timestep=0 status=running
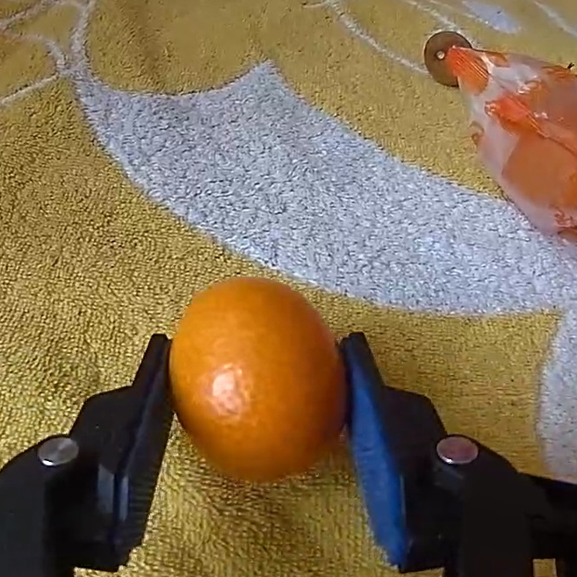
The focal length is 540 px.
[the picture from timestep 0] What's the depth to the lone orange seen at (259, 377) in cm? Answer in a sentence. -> As far as I can tell, the lone orange seen at (259, 377) is 9.5 cm from the camera.
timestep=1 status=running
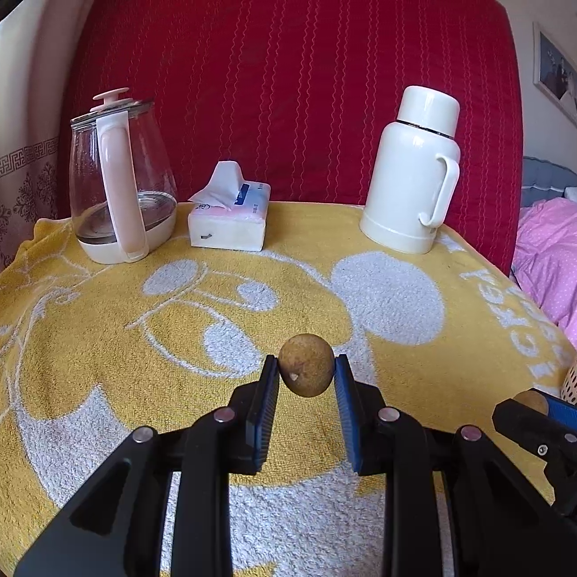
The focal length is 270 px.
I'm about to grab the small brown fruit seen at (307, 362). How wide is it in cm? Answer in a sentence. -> Edge to edge, the small brown fruit seen at (307, 362) spans 2.4 cm.
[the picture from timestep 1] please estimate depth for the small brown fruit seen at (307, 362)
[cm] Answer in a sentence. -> Along the camera's viewing axis, the small brown fruit seen at (307, 362) is 10.9 cm out.
